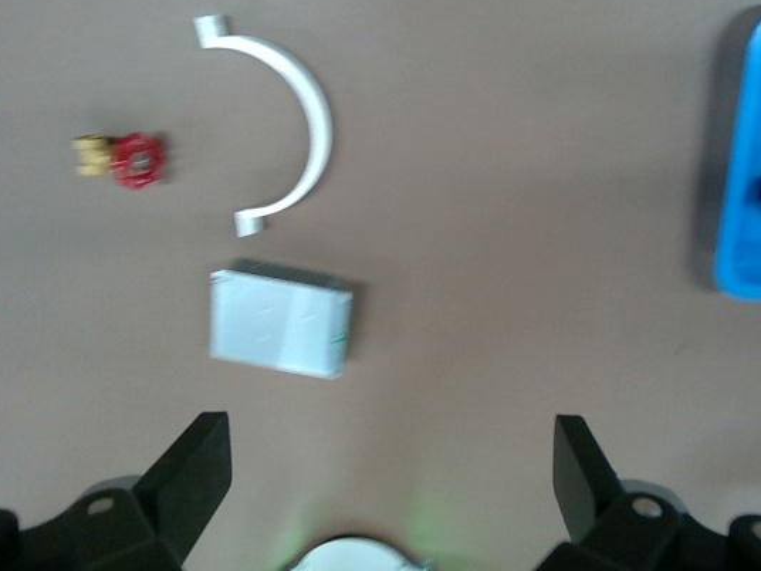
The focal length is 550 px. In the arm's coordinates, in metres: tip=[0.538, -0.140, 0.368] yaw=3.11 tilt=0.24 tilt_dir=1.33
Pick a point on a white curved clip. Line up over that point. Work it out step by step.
White curved clip: at (212, 30)
Spot straight below the gripper: (433, 174)
Gap right in the picture ≈ -0.185 m
Gap up in the picture ≈ 0.133 m
Picture right, in the arm's axes = (cos(yaw), sin(yaw)) = (cos(3.11), sin(3.11)) = (-1.000, 0.032)
Picture up, in the arm's axes = (-sin(yaw), cos(yaw)) = (-0.032, -1.000)
Move = gap right × picture right + gap up × picture up = -0.185 × (-1.000, 0.032) + 0.133 × (-0.032, -1.000) = (0.181, -0.139) m
Target = tip + move = (0.538, -0.140) + (0.181, -0.139) = (0.719, -0.279) m
Distance to move = √(0.181² + (-0.139)²) = 0.228 m
Lined up to begin with (within 0.02 m)? 0.228 ≥ 0.02, so no
